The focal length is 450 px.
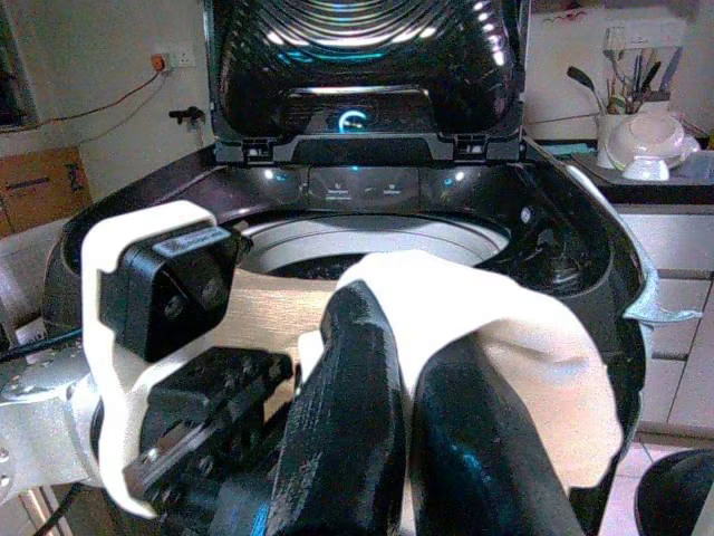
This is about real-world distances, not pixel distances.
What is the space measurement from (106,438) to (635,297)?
15.05 inches

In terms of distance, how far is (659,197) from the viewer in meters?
0.885

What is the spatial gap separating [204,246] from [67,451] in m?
0.111

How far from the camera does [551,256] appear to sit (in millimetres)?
430

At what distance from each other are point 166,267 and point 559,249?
394 mm

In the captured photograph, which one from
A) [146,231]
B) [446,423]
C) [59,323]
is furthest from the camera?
[59,323]

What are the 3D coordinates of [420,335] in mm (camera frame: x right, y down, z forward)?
(11, 11, 73)

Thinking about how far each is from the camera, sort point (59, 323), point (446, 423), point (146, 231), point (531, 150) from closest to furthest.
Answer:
point (446, 423) < point (146, 231) < point (59, 323) < point (531, 150)

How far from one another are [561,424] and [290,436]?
63 millimetres

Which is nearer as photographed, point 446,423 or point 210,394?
point 446,423

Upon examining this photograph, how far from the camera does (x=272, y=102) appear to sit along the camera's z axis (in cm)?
74.4

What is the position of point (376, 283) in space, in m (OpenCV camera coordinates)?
(0.005, 0.004, 0.093)

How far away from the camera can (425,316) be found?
76mm

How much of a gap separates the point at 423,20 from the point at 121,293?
66.9cm

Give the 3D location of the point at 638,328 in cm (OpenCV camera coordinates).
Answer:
(23.4, 5.2, 36.3)

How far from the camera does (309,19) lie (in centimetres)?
68.8

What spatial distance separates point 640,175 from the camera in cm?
92.9

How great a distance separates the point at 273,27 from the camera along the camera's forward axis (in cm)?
70.2

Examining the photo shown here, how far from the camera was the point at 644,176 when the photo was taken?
3.031 ft

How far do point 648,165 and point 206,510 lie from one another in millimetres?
1083

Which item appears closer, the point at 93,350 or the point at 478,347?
the point at 478,347

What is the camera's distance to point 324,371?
68 mm

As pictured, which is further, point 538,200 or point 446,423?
point 538,200
